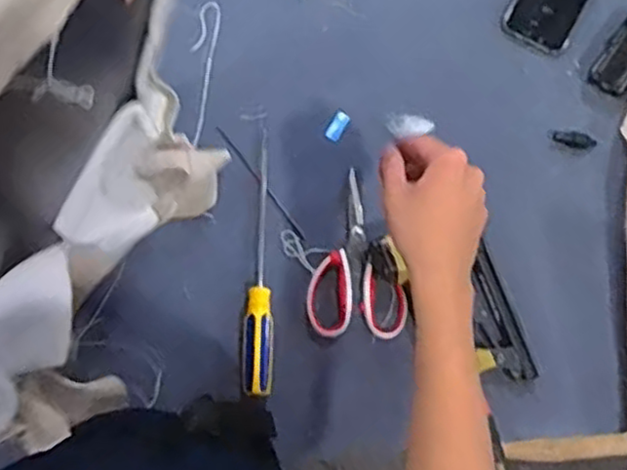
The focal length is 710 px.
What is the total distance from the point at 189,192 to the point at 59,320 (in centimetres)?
21.1

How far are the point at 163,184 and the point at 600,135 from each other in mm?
499

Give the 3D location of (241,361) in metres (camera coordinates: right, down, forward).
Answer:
(-0.075, 0.132, 0.738)

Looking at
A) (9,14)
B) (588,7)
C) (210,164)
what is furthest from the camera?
(588,7)

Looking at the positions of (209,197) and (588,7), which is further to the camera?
(588,7)

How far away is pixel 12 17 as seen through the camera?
0.369m

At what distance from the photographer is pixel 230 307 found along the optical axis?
29.82 inches

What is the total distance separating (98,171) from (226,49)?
0.780 ft

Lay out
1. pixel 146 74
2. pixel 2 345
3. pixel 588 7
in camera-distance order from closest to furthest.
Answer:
pixel 2 345, pixel 146 74, pixel 588 7

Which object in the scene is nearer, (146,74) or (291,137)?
(146,74)

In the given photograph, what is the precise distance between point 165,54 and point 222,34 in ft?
0.248

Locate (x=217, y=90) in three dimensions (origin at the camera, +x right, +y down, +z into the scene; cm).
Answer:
(-11.2, -17.0, 82.8)

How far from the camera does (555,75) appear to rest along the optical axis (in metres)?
0.839

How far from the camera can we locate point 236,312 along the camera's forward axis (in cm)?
75.6

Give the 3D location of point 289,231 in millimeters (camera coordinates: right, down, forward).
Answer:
(-27, -4, 789)

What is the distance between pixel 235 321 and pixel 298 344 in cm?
7.2

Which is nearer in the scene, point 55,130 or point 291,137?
point 55,130

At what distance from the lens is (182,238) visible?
77.9 cm

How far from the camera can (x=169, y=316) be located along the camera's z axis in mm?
745

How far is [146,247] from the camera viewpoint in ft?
2.556

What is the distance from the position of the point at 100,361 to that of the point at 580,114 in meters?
0.600

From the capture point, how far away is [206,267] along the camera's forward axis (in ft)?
2.522

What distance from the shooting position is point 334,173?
808mm
